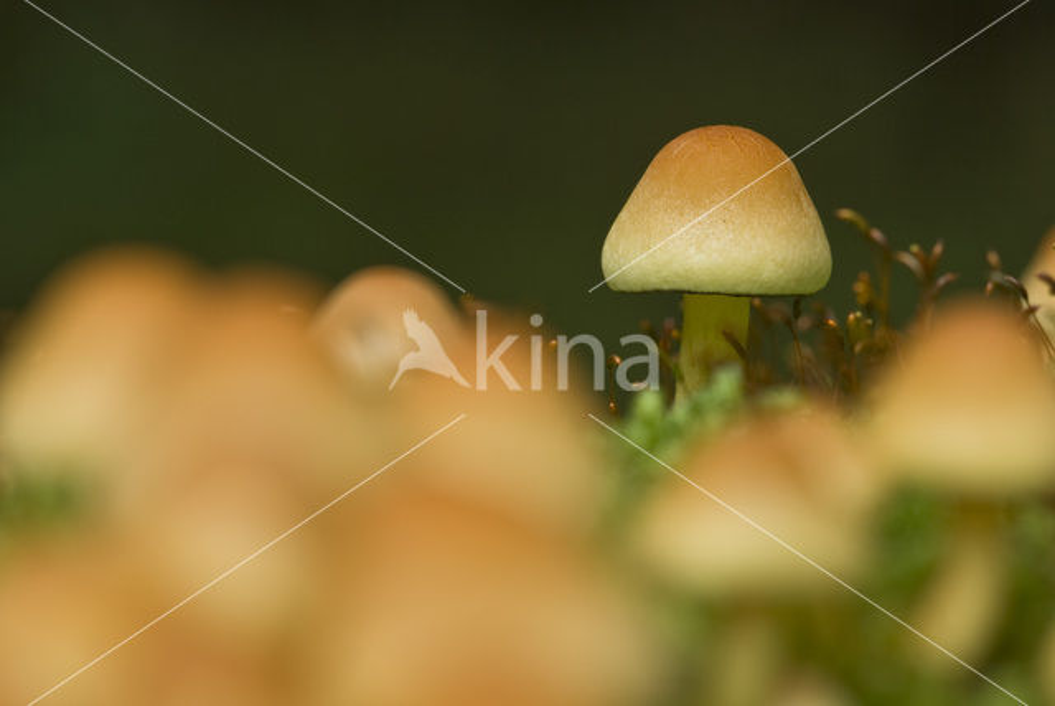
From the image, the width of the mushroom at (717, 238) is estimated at 2 cm.
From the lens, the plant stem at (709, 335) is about 15 cm away.
